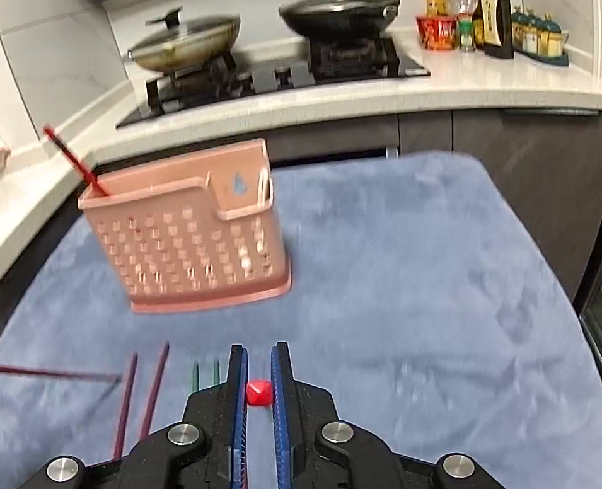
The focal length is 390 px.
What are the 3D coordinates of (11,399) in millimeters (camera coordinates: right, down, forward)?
(-323, 175, 326)

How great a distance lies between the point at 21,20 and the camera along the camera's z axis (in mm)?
658

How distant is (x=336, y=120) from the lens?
757 mm

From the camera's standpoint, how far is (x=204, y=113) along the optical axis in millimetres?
788

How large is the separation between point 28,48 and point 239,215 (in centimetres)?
84.6

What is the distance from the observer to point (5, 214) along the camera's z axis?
58.7cm

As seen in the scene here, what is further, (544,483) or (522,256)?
(522,256)

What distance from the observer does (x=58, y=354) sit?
375 millimetres

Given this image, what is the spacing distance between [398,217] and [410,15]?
0.988 m

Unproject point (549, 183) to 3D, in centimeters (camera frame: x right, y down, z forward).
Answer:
(61.8, -15.6, 81.7)

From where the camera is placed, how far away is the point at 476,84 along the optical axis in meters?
0.712

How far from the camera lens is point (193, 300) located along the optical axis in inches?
15.71

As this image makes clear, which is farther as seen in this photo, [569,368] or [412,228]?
[412,228]

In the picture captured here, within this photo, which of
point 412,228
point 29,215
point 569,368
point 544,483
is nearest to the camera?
point 544,483

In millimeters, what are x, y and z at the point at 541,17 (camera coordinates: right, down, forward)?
(739, -678, 858)

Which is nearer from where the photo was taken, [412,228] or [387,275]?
[387,275]

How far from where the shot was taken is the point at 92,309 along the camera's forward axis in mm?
429

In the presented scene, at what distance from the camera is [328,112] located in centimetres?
73.8

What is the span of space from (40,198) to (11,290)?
0.615 feet

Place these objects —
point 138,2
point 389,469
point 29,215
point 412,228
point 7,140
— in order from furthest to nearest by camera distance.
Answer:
point 138,2 > point 7,140 > point 29,215 > point 412,228 > point 389,469

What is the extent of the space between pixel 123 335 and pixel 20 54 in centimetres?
78.6

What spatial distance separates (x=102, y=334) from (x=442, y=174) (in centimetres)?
49.8

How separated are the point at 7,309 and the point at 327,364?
529 millimetres
